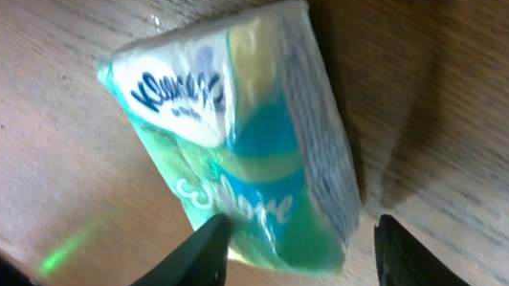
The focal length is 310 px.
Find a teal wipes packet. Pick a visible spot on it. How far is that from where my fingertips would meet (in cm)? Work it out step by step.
Where the fingertips would meet: pixel (296, 232), depth ≈ 9.5 cm
Teal wipes packet: pixel (219, 87), depth ≈ 6.6 cm
Forward = object depth - fingertip depth = 6.6 - 9.5 = -2.9 cm
Right of the fingertips ≈ -1.6 cm
Down from the fingertips ≈ -4.1 cm
Total distance = sqrt(forward^2 + right^2 + down^2) = sqrt((-2.9)^2 + (-1.6)^2 + (-4.1)^2) = 5.3 cm
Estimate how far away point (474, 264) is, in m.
0.099
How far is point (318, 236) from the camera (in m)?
0.083
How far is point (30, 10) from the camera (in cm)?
12.1
